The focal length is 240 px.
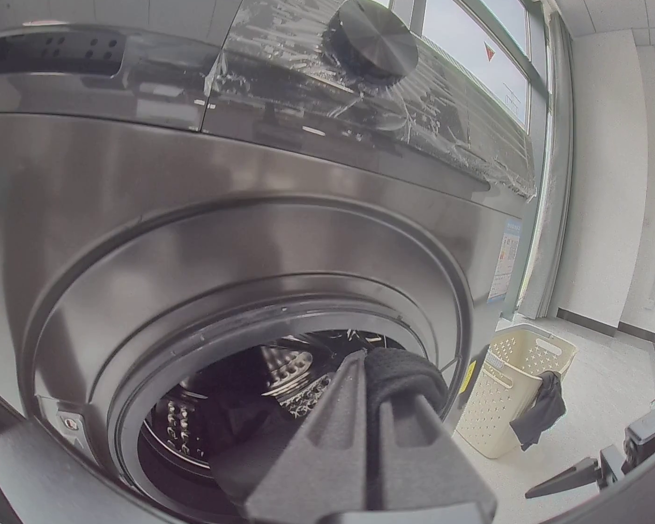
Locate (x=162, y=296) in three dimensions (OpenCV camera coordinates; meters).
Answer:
(-0.091, 0.021, 0.125)

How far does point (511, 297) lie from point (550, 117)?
1585mm

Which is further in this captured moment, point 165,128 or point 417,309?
point 417,309

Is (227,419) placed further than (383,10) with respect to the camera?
Yes

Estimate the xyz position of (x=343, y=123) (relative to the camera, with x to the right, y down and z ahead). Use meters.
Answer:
(0.008, -0.079, 0.126)

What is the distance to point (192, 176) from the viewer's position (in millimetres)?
109

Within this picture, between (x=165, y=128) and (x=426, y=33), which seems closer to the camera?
(x=165, y=128)

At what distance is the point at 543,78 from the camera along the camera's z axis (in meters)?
1.208

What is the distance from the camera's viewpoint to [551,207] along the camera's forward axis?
1.410 m

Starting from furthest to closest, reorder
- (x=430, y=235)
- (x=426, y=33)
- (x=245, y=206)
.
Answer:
(x=426, y=33)
(x=430, y=235)
(x=245, y=206)

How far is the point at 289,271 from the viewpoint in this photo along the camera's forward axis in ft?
0.508

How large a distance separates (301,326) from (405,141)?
0.144m

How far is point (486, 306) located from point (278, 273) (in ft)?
0.900

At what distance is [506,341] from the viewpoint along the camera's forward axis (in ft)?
2.459

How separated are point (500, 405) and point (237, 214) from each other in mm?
807

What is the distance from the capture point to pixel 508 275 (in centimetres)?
29.1

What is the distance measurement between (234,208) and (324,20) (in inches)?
4.79

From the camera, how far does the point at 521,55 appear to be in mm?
1046

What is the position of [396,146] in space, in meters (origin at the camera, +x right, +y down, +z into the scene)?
(0.045, -0.076, 0.145)

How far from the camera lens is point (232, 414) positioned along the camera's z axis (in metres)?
0.405

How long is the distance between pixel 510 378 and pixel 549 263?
1.669m

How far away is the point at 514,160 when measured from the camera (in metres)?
0.218

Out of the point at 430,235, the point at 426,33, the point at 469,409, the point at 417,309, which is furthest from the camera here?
the point at 426,33
